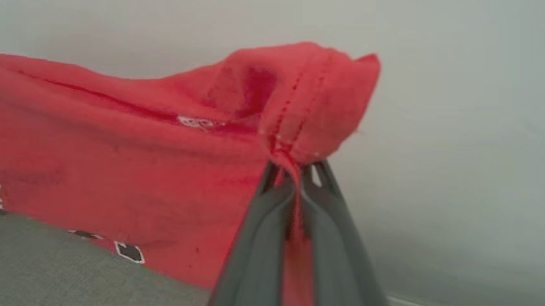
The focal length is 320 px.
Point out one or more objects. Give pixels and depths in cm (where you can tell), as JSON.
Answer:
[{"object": "garment", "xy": [75, 156]}, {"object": "plain pale wall", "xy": [524, 61], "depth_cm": 20.9}]

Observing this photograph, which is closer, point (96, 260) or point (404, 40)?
point (404, 40)

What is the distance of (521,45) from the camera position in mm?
202

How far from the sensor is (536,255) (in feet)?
1.09

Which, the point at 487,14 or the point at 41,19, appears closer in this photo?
the point at 487,14

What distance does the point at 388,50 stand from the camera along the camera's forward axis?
23.3cm

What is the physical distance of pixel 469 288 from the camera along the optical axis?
400 millimetres

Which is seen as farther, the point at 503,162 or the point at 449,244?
the point at 449,244

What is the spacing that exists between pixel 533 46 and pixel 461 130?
0.275 feet

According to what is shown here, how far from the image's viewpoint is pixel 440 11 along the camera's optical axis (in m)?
0.20

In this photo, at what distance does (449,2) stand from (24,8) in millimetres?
389

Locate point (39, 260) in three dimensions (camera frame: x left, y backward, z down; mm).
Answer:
(204, -287, 94)

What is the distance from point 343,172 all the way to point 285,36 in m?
0.16

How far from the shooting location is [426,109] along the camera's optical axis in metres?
0.26

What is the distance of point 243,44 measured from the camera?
0.27m

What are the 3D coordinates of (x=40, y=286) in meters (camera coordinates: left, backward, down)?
(0.188, -0.267, 0.108)

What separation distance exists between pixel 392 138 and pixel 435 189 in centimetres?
7.9

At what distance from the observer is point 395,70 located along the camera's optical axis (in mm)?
242
